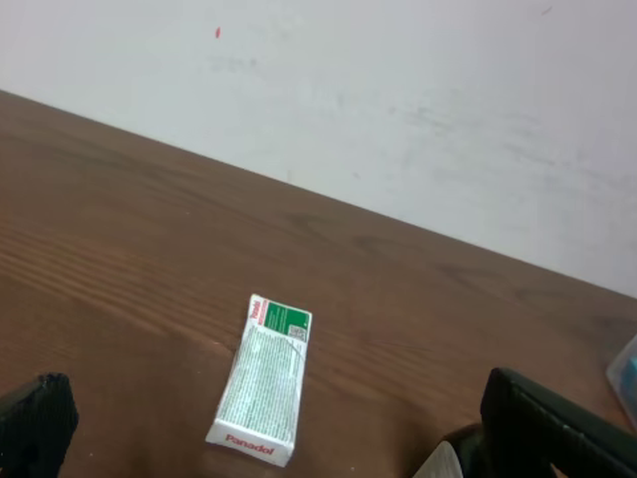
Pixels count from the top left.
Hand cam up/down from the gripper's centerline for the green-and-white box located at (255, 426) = down
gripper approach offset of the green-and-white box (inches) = 4
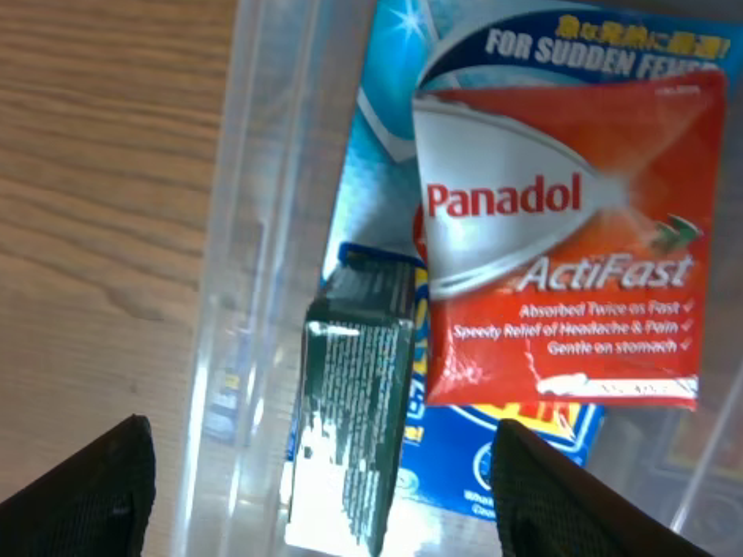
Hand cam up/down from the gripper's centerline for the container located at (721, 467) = down
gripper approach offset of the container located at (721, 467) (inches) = 3
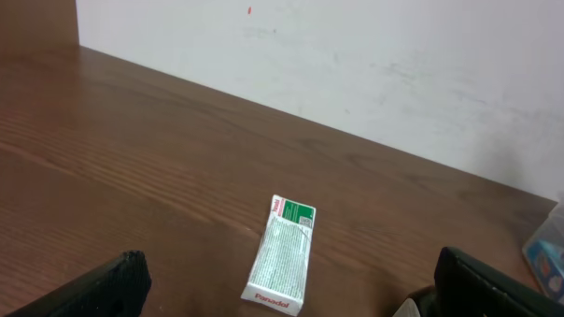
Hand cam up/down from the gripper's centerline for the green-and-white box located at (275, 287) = down
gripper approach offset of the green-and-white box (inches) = 4
